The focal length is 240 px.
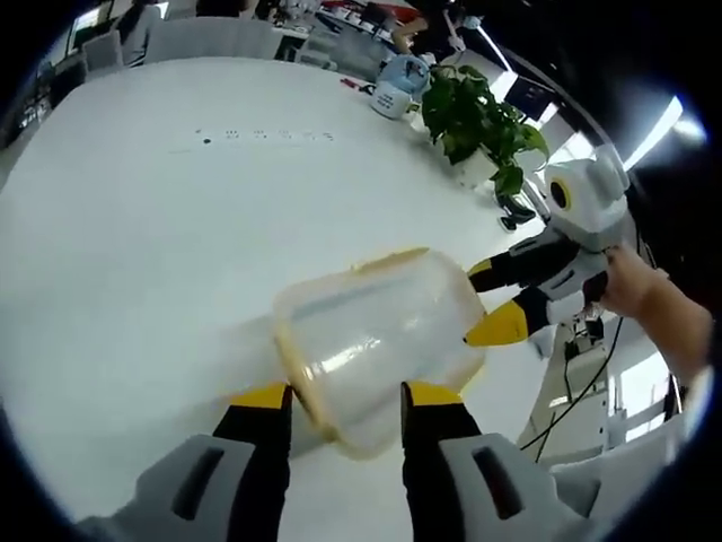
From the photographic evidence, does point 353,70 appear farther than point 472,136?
Yes

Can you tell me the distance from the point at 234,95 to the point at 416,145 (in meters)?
0.460

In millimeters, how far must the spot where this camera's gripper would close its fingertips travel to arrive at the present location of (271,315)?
92

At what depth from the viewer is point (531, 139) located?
425mm

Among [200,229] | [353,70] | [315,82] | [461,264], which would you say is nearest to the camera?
[200,229]

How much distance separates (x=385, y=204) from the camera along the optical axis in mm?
334

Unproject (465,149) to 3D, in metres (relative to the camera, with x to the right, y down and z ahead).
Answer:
(0.260, -0.294, 0.471)

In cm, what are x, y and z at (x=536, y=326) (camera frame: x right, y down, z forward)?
(13.5, 4.0, 13.8)

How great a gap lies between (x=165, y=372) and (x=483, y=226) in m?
0.596

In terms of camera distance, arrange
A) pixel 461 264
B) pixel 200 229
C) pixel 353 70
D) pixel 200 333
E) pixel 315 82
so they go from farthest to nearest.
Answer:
pixel 353 70
pixel 315 82
pixel 461 264
pixel 200 229
pixel 200 333

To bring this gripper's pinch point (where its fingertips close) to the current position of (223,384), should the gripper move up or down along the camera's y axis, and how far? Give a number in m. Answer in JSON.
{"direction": "down", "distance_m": 0.030}

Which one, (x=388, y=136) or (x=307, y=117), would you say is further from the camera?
(x=388, y=136)

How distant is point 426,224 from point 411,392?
307mm

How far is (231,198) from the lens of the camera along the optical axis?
219 mm

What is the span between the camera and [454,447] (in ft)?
0.175

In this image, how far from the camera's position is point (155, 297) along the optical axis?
0.140m

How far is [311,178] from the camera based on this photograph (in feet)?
0.947

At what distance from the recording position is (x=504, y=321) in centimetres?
14.8

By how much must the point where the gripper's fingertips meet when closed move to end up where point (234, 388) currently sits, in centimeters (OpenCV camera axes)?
(-8.6, 3.3, 1.9)

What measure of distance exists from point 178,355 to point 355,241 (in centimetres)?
21.2

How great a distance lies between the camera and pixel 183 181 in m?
0.198

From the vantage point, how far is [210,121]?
26.0cm

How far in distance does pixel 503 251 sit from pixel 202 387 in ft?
1.959

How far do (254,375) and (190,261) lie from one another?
11.0cm

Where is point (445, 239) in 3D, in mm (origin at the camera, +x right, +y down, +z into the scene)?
(145, -54, 368)

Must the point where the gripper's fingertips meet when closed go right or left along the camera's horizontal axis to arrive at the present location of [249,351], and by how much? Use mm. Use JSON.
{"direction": "left", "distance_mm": 78}

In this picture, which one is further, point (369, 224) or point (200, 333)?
point (369, 224)
